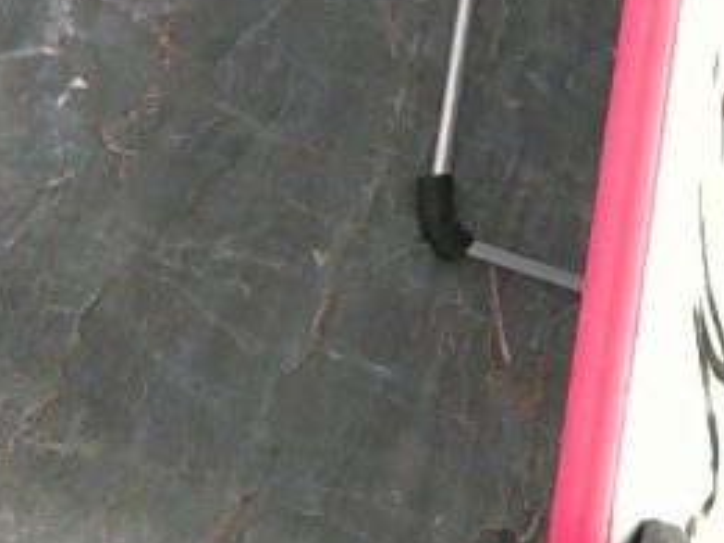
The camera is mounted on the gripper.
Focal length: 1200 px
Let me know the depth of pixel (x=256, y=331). 32.9 centimeters
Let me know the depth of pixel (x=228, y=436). 32.1 centimeters
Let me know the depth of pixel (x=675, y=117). 13.6 centimeters
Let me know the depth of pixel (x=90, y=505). 30.3 centimeters
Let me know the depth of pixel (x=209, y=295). 32.5 centimeters
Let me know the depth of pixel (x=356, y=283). 34.5 centimeters
